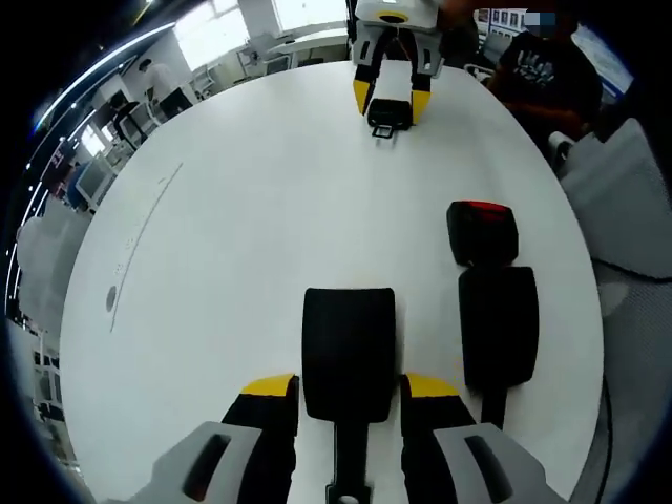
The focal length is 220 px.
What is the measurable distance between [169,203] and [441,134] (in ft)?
1.18

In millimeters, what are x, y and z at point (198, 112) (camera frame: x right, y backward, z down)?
(-400, -392, -423)

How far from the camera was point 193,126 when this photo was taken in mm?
342

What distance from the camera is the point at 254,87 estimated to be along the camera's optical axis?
0.39 meters

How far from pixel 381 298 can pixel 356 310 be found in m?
0.01

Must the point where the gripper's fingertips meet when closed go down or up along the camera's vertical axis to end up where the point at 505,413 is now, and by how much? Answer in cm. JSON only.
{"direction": "down", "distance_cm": 4.1}

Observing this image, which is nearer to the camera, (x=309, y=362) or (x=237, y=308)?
(x=309, y=362)

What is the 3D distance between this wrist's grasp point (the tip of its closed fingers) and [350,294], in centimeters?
4.5

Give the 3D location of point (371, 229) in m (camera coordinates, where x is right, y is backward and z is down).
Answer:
(0.019, -0.165, -0.029)

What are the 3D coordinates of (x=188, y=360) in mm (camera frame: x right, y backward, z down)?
(-129, -137, 76)

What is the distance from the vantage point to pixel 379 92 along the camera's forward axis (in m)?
0.27

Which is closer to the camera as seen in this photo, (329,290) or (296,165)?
(329,290)

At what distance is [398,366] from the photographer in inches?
4.88

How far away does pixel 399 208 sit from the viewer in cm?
17.1

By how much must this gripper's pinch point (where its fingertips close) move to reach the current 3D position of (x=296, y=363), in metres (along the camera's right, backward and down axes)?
(-0.035, -0.016, 0.003)

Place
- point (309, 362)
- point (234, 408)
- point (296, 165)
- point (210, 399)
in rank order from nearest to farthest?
point (234, 408)
point (309, 362)
point (210, 399)
point (296, 165)

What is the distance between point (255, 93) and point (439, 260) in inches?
20.17

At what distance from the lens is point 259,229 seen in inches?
7.01

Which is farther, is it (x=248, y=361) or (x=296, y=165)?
(x=296, y=165)

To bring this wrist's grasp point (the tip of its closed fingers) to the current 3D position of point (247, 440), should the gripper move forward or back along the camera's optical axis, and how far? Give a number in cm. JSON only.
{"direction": "back", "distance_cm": 6.8}

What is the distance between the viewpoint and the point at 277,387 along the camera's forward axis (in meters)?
0.08

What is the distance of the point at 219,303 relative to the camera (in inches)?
6.07

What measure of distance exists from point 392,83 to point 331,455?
0.50 metres

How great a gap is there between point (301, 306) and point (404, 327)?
0.227 ft

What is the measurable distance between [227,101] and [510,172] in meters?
0.60

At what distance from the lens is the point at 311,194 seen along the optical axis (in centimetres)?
18.7

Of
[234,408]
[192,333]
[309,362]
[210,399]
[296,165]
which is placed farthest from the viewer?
[296,165]
